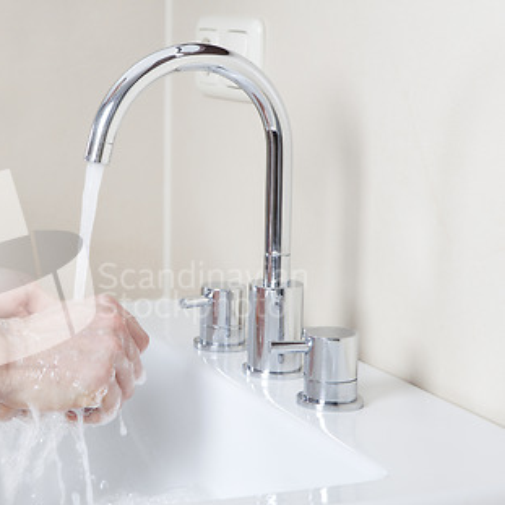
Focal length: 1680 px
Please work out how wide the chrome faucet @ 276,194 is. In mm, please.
167 mm
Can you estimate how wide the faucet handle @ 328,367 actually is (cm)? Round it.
5 cm
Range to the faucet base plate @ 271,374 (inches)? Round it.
57 in
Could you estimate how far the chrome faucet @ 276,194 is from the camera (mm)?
1414 mm
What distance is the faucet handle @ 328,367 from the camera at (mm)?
1365 mm
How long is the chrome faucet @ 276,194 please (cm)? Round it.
29 cm
